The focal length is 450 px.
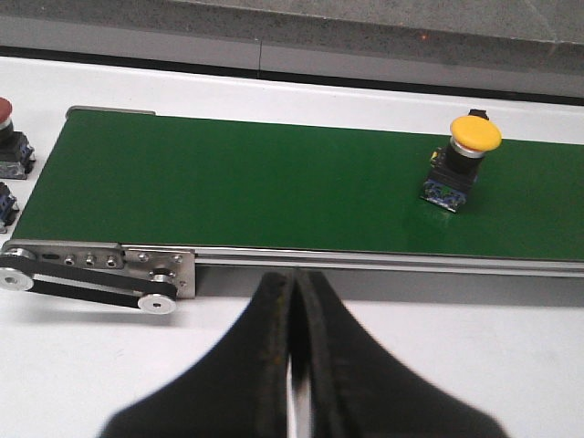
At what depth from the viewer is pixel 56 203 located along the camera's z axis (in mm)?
338

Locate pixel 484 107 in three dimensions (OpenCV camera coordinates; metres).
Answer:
(0.262, -0.125, 0.617)

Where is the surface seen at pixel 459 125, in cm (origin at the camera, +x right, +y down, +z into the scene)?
(13.2, -5.8, 35.5)

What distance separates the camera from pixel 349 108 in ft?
1.909

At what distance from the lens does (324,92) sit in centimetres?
59.8

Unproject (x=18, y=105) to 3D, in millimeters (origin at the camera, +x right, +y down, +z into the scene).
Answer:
(-308, -105, 507)

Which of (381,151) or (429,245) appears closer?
(429,245)

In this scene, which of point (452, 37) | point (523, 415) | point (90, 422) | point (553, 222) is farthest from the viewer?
point (452, 37)

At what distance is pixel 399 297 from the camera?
15.79 inches

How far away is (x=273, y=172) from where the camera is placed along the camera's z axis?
15.26 inches

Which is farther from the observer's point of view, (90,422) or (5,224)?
(5,224)

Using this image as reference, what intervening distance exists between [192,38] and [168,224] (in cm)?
31.2

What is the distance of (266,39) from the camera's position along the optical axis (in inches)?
21.94

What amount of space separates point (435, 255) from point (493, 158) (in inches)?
5.72

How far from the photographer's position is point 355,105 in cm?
58.8

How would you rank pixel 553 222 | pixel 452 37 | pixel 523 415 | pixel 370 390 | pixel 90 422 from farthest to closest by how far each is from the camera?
1. pixel 452 37
2. pixel 553 222
3. pixel 523 415
4. pixel 90 422
5. pixel 370 390

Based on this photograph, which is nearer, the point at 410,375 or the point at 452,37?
the point at 410,375

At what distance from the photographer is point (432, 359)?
1.200 ft

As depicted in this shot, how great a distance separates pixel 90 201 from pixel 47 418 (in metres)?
0.152

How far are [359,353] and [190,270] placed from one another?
0.929 ft

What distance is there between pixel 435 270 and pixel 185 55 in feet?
1.347

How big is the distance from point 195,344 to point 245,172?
14.4 centimetres

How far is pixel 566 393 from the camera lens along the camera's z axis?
359 millimetres
